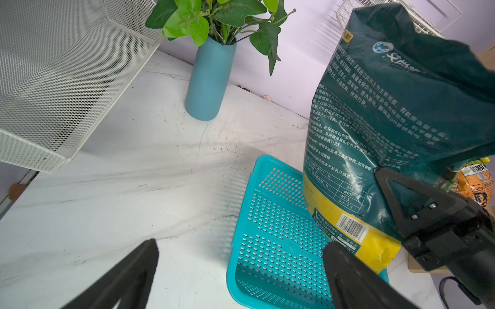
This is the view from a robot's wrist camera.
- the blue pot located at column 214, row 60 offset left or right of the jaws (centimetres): 6 to the left
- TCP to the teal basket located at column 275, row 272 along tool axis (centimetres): 17
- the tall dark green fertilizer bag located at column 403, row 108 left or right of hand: right
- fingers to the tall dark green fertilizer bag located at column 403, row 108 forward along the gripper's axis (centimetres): 12
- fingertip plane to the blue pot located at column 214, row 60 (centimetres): 34
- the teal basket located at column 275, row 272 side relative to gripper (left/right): right
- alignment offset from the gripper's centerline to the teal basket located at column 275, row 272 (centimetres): 7 to the right, 31 down
